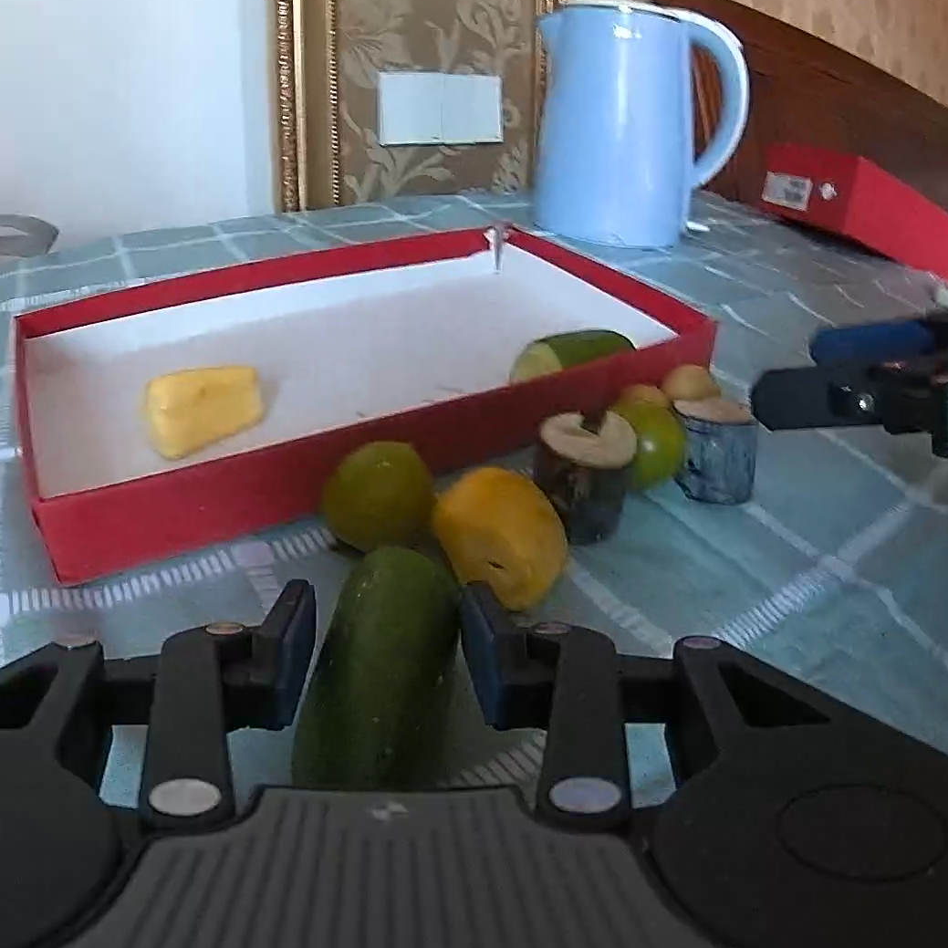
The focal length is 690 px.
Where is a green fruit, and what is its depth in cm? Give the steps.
Location: (380, 495)
Endpoints: (320, 503), (435, 488)
Span in pixels = √((435 - 320)² + (503 - 488)²) = 116 px
Actual span ≈ 3.6 cm
Distance = focal length × actual span / span in pixels = 690 × 3.6 / 116 = 21.4 cm
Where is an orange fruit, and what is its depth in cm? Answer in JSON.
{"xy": [499, 537], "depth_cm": 19.3}
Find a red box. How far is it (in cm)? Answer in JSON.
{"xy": [303, 483], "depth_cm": 22.5}
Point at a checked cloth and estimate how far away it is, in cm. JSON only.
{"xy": [850, 601], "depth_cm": 19.3}
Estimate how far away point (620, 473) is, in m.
0.213
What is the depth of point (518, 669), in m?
0.100
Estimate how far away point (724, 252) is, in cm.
59.2
